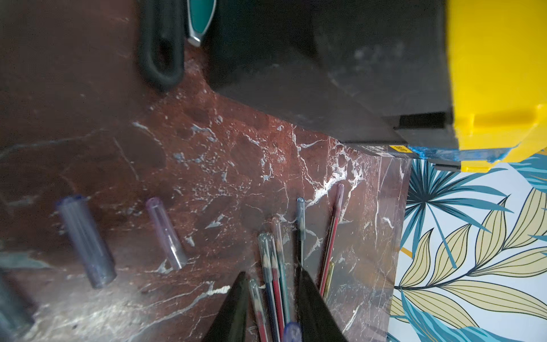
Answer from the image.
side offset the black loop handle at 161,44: 6.3 cm to the left
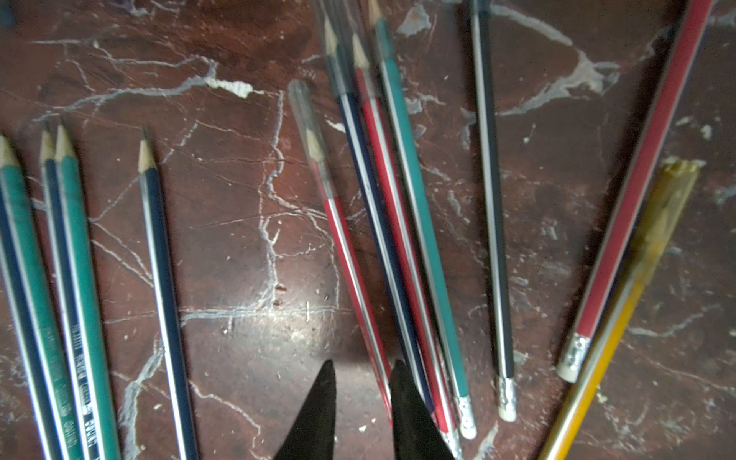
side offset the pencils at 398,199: 1.4 cm to the right
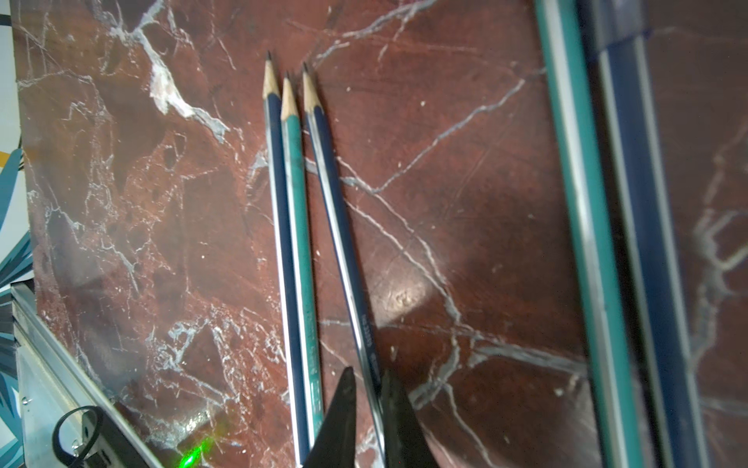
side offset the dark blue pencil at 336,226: 1.3 cm to the left
